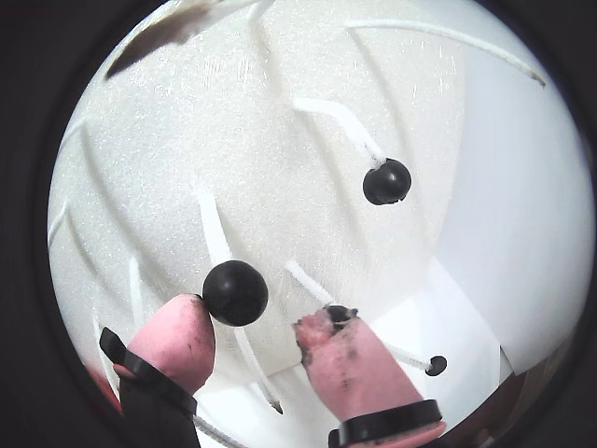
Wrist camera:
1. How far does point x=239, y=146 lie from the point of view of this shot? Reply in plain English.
The depth is 0.147 meters.
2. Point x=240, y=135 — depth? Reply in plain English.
0.146 meters from the camera.
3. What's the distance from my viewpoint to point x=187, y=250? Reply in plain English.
0.149 meters from the camera.
